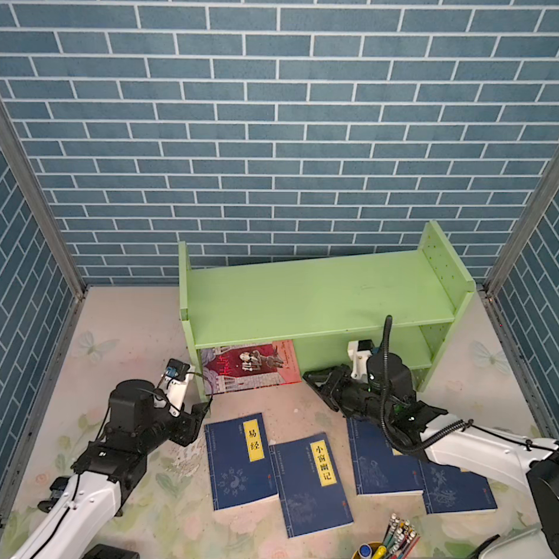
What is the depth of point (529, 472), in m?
0.473
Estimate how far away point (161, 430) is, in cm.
71.3
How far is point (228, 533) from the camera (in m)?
0.824
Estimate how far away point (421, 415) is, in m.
0.678
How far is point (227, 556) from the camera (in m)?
0.801
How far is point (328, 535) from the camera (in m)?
0.818
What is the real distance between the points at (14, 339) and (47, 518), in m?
0.594
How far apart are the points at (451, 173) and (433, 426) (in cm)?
65.1
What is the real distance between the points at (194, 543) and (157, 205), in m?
0.775
